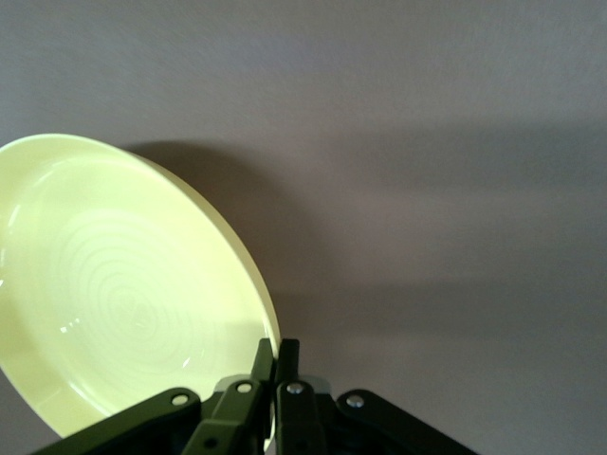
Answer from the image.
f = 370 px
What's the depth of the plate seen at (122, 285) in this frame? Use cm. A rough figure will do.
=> approx. 19 centimetres
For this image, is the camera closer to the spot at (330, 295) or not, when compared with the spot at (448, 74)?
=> no
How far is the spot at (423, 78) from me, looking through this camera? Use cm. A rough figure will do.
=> approx. 17 centimetres
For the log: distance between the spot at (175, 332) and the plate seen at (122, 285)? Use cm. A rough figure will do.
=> approx. 4 centimetres
